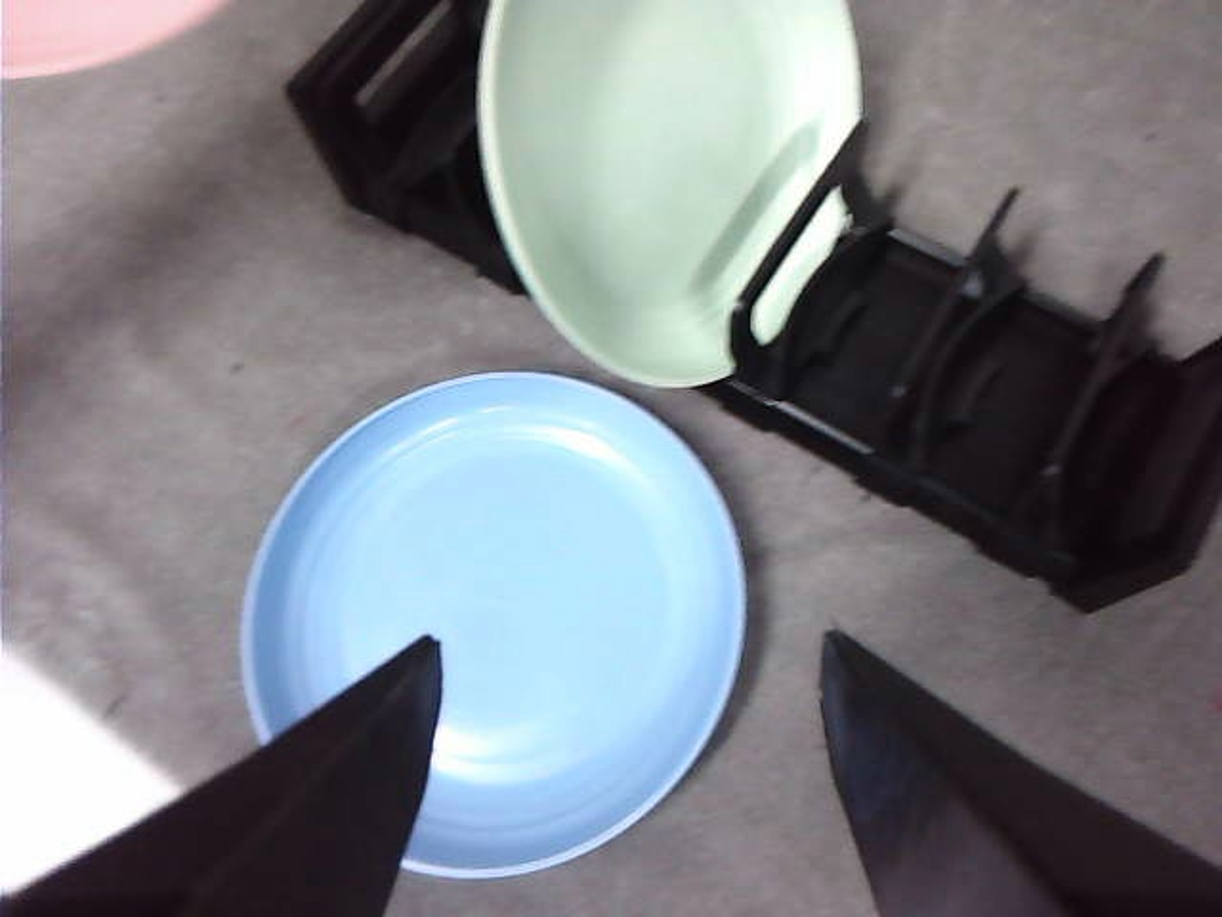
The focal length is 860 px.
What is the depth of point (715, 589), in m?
0.349
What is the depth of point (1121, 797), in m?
0.331
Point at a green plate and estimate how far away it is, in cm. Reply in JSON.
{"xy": [659, 132], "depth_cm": 35.2}
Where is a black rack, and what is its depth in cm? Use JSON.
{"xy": [1020, 419], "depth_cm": 37.8}
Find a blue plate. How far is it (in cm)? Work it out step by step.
Location: (516, 516)
Opposite edges: (321, 455), (681, 777)
Size in pixels = √((681 − 321)² + (777 − 455)²) = 483 px
Actual size ≈ 19.9 cm
Depth = focal length × actual size ÷ size in pixels = 860 × 19.9 ÷ 483 = 35.4 cm
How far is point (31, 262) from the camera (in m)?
0.446
